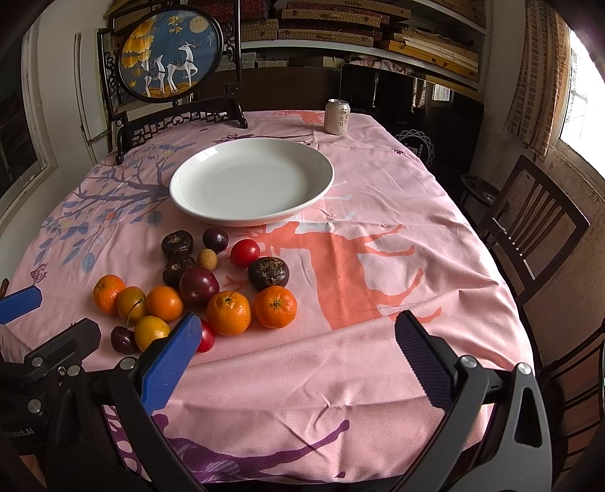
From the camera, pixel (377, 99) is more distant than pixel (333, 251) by 78.3 cm.
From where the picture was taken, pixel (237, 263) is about 23.8 cm away.
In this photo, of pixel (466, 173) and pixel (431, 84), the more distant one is pixel (466, 173).
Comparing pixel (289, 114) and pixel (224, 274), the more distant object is pixel (289, 114).
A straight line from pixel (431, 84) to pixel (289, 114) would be 98.3 cm long.
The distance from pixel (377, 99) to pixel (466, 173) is 72.6 cm.
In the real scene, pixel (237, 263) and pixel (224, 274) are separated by 2.1 cm, point to point.
